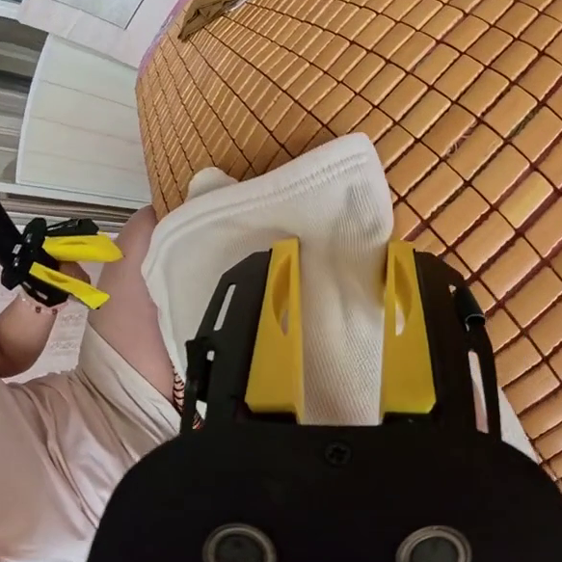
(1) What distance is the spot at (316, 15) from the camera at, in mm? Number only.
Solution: 206
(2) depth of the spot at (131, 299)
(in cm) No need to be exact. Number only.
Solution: 45
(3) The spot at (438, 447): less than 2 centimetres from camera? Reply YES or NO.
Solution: NO
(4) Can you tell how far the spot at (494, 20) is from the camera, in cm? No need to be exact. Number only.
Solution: 10
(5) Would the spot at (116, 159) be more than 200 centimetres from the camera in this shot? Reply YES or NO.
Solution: NO
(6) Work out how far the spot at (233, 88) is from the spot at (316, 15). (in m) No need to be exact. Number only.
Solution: 0.14
